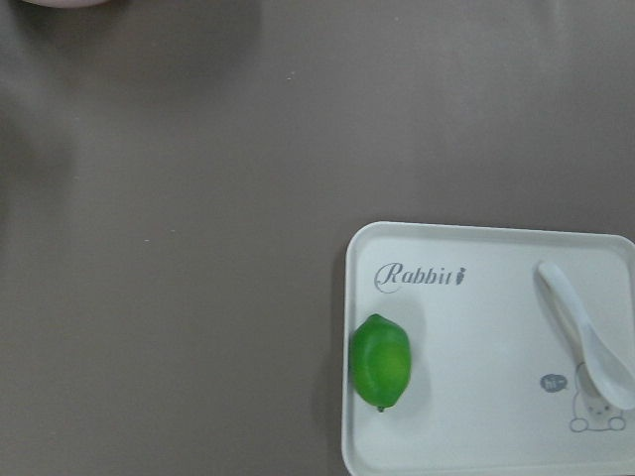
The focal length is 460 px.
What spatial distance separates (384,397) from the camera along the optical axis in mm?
355

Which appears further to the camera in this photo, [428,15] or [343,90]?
[428,15]

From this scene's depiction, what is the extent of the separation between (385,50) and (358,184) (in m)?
0.143

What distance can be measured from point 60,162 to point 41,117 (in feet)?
0.137

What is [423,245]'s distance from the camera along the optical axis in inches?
16.70

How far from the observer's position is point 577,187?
1.543 ft

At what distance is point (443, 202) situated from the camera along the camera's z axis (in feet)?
1.434

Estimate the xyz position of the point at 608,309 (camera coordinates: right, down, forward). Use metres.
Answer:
(0.285, 0.068, 0.450)

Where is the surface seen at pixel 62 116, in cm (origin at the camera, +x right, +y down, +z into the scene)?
(-21.3, -10.3, 38.3)

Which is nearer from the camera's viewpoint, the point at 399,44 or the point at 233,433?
the point at 233,433

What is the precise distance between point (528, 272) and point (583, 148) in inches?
6.03

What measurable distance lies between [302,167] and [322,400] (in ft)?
0.664

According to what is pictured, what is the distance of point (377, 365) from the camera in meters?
0.355

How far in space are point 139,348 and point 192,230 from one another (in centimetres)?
10.3

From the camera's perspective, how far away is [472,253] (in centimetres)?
43.3

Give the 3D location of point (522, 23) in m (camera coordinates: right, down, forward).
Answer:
(0.219, -0.234, 0.494)

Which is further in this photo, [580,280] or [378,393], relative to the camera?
[580,280]

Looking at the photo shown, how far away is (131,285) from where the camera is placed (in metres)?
0.370

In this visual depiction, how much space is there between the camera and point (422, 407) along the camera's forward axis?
398mm

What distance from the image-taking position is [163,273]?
14.82 inches

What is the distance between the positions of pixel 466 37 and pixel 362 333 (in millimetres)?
327

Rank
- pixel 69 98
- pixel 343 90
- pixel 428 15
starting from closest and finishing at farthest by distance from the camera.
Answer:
pixel 69 98 < pixel 343 90 < pixel 428 15

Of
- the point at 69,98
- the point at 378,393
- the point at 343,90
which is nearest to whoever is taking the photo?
the point at 378,393
